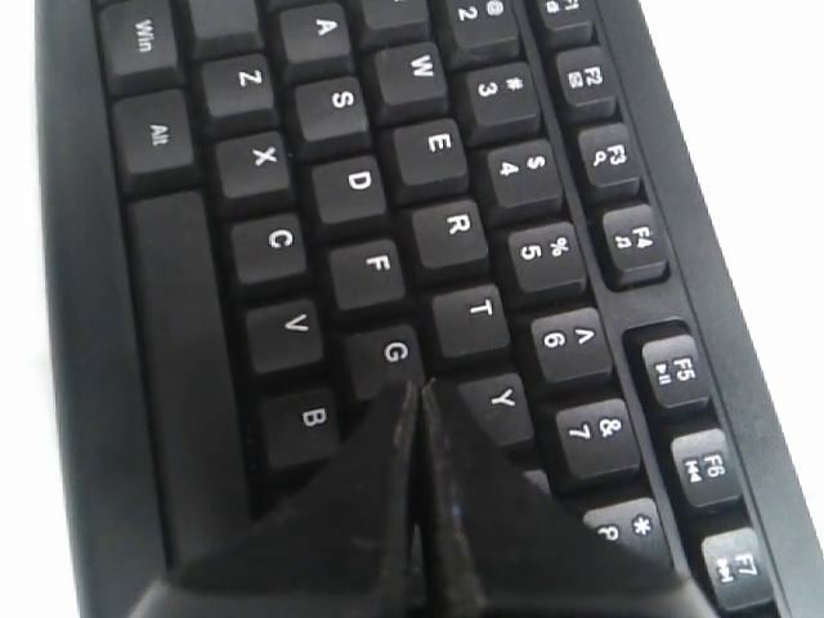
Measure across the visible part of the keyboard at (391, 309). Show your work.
True span: about 14.4 cm
Endpoints: (50, 309), (738, 309)
Apparent span = 738 - 50 = 688 px
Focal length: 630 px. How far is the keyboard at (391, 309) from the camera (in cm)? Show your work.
Depth = focal length * true span / apparent span = 630 * 14.4 / 688 = 13.2 cm
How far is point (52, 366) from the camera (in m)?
0.136
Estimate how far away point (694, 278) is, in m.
0.134
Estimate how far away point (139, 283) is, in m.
0.132
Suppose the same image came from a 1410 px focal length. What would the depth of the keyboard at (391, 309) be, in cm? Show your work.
Depth = focal length * true span / apparent span = 1410 * 14.4 / 688 = 29.5 cm
